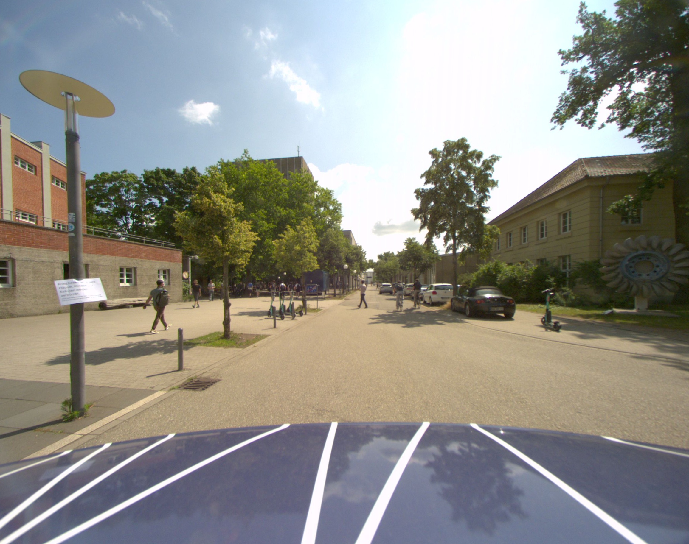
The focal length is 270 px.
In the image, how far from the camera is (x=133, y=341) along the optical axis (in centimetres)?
761

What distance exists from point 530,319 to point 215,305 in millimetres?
19659

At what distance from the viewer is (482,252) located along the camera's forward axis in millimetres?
16073

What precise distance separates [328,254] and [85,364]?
78.4 feet

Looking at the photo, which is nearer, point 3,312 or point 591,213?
point 3,312

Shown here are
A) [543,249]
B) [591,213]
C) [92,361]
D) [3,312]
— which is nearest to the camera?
[92,361]

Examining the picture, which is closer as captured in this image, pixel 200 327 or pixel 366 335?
pixel 366 335

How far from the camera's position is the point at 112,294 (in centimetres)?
1526

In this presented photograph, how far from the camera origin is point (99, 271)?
14613mm

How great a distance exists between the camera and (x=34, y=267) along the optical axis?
1169cm

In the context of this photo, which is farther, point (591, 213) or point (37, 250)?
point (591, 213)

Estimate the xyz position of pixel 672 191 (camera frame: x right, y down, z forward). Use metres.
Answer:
(17.47, -4.23, 15.44)

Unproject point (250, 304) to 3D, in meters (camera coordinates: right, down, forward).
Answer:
(-7.44, 2.61, 20.99)

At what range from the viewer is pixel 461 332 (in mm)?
8755

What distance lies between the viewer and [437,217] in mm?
13867

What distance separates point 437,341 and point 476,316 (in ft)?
20.1

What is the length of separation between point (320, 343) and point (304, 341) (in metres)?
0.60

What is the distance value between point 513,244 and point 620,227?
972 cm

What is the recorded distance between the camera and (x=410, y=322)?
444 inches

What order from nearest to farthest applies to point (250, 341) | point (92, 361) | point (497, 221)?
1. point (92, 361)
2. point (250, 341)
3. point (497, 221)

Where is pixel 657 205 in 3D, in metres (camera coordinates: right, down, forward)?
(18.91, -3.95, 17.42)

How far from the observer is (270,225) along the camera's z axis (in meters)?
31.0

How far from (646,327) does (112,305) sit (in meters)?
23.6
